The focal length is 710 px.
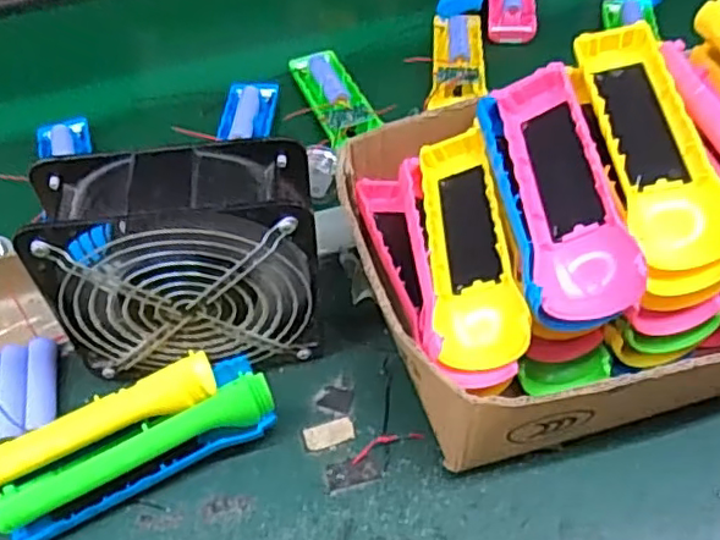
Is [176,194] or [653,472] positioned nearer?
[176,194]

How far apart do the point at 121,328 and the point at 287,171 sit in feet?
0.424

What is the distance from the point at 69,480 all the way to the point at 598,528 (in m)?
0.285

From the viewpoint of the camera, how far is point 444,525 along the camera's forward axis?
39.3cm

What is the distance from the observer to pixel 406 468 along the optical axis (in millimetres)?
412

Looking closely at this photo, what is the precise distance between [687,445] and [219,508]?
269 millimetres

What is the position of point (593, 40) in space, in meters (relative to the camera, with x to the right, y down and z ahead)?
(0.139, -0.137, 0.433)

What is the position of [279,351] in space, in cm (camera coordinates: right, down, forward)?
(-5.0, 5.0, 43.4)

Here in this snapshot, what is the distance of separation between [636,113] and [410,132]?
0.139m

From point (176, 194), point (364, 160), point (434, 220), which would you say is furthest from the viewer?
point (364, 160)

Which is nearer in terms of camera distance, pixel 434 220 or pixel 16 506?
pixel 16 506

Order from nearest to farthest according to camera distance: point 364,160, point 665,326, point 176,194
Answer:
point 176,194
point 665,326
point 364,160

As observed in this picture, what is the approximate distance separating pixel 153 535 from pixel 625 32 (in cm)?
40.1

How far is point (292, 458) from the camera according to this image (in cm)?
41.7

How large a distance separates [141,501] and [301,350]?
0.129 meters

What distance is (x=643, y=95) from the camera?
42.3 cm

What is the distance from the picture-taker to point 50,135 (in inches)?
22.33

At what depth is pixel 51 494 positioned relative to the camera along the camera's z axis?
0.359 metres

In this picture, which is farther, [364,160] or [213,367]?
[364,160]

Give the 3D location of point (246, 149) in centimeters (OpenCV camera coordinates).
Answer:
(-6.1, -6.5, 37.8)

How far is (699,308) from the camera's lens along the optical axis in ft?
1.260

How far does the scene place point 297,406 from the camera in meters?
0.436

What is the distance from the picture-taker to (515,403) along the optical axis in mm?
343
